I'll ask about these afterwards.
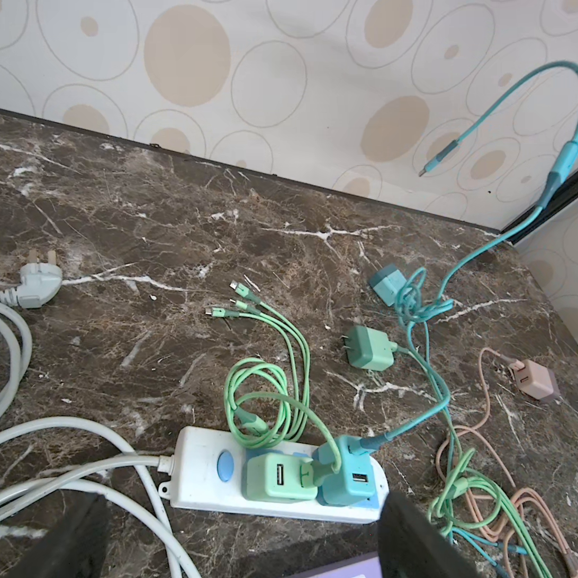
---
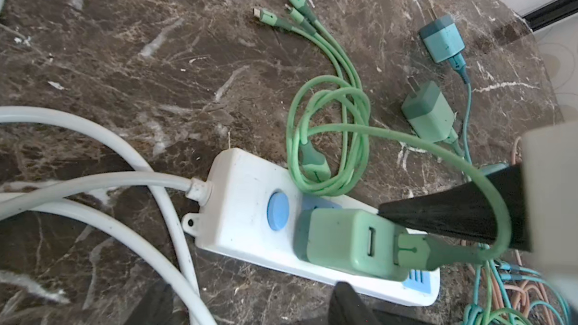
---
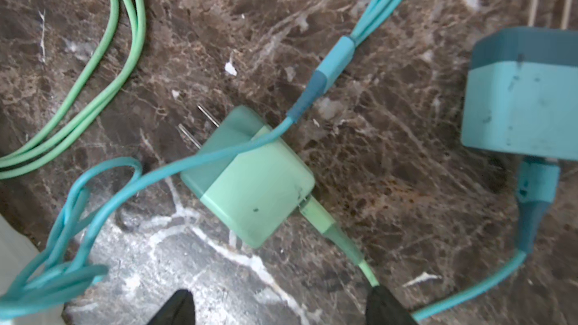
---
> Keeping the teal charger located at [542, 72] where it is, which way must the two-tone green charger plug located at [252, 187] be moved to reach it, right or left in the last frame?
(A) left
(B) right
(B) right
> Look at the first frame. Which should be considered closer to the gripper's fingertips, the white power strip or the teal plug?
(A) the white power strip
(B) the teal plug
(A) the white power strip
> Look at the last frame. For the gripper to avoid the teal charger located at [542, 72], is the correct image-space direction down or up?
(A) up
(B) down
(B) down
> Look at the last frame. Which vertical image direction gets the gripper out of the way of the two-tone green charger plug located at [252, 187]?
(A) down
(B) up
(A) down
